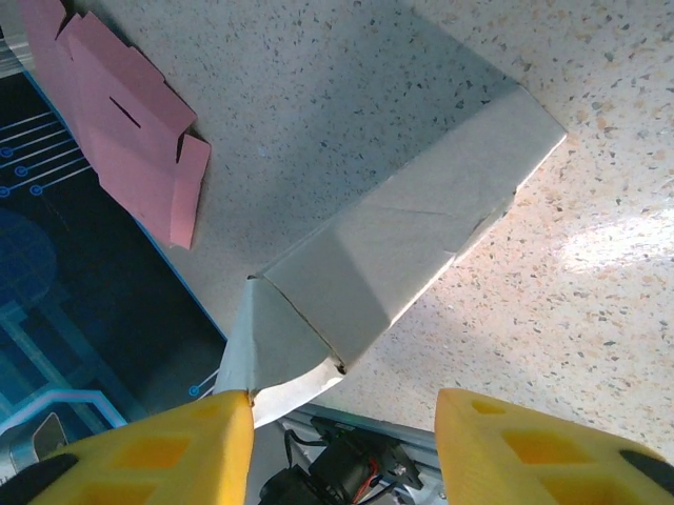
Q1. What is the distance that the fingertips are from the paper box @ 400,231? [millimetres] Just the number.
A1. 50

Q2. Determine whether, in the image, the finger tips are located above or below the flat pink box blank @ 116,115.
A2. below

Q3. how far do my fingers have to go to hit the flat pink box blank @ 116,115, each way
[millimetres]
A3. left 212, then up 22, then forward 334

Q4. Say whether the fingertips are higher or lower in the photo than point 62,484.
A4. higher

